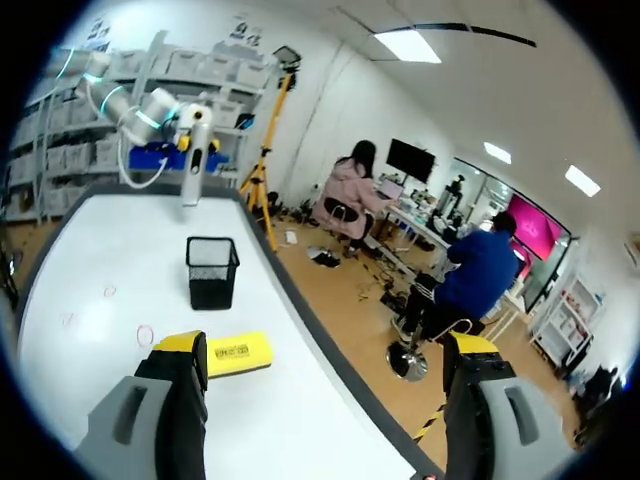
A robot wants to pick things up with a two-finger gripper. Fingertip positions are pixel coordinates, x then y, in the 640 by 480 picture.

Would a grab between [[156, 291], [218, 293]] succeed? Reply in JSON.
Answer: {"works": false, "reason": "misses"}

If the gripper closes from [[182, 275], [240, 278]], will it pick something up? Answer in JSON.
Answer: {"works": true}

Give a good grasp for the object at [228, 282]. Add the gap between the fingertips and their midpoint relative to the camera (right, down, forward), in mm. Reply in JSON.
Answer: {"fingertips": [[182, 275], [240, 274]], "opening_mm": 90, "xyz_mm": [-166, 45, 276]}

